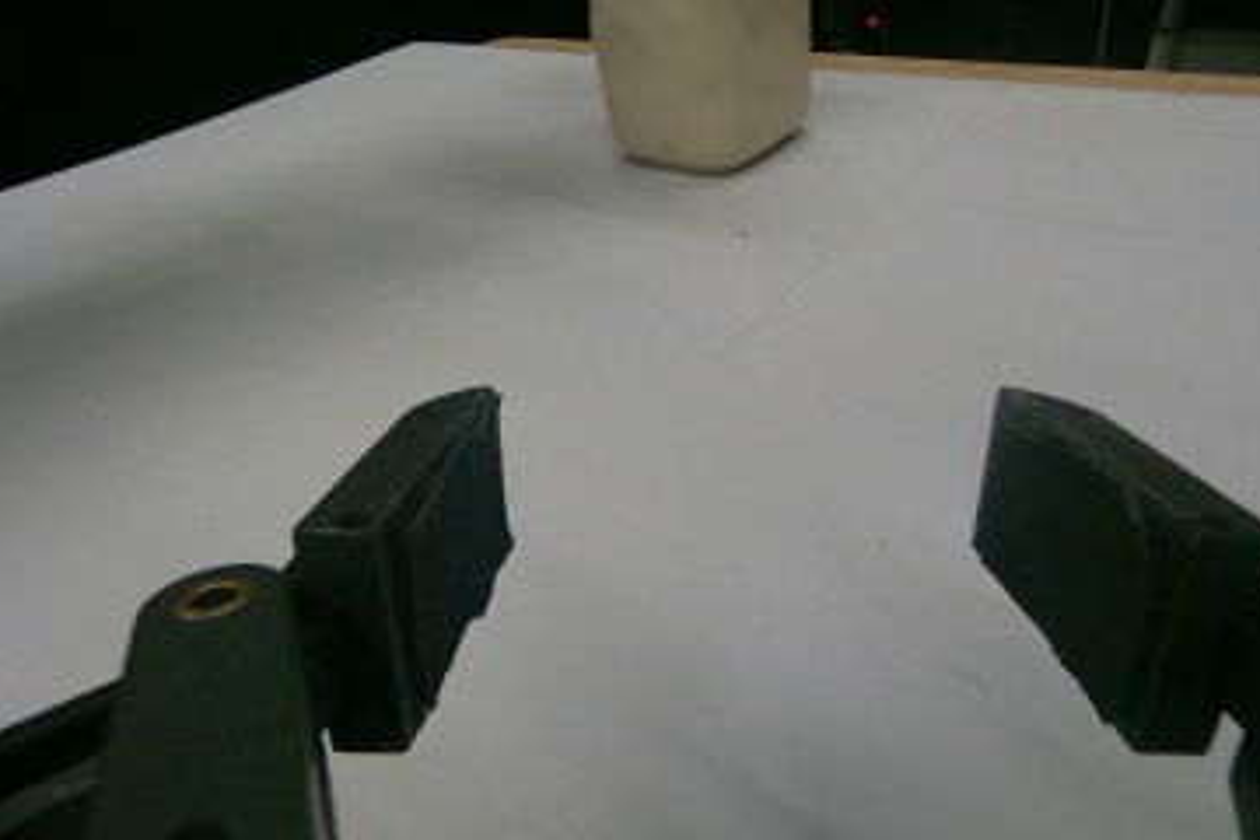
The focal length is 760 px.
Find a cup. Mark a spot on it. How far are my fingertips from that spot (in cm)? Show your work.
Where the fingertips would meet: pixel (741, 464), depth ≈ 11.2 cm
Cup: pixel (701, 78), depth ≈ 31.6 cm
Forward = object depth − fingertip depth = 31.6 − 11.2 = 20.4 cm
Right of the fingertips ≈ 0.0 cm
Down from the fingertips ≈ -14.9 cm
Total distance = √(forward² + right² + down²) = √(20.4² + 0.0² + (-14.9)²) = 25.3 cm
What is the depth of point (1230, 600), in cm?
6.8
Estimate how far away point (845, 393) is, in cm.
21.7
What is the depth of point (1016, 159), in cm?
32.3
